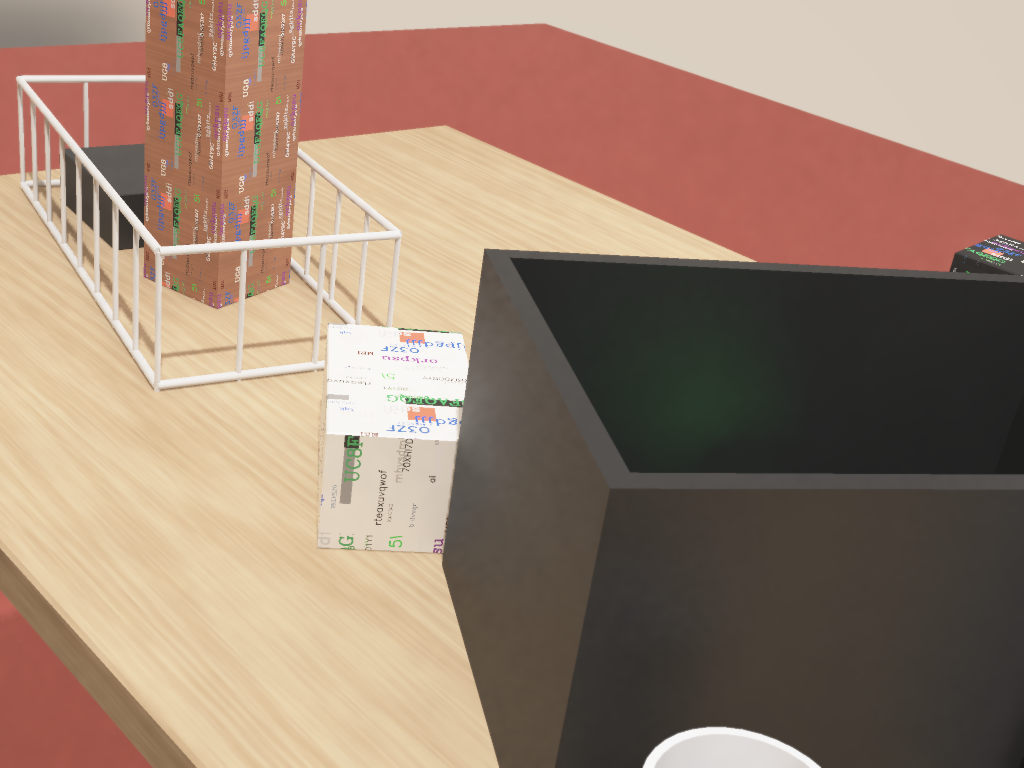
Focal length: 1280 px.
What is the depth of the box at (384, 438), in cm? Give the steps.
Actual span ≈ 6.6 cm
Edges: (320, 434), (457, 444)
Span in the image = √((457 - 320)² + (444 - 434)²) = 137 px
Distance from the camera = focal length × actual span / span in the image = 1280 × 6.6 / 137 = 61.7 cm
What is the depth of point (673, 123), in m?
5.199
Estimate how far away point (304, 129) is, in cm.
441.9
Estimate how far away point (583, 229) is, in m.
1.127
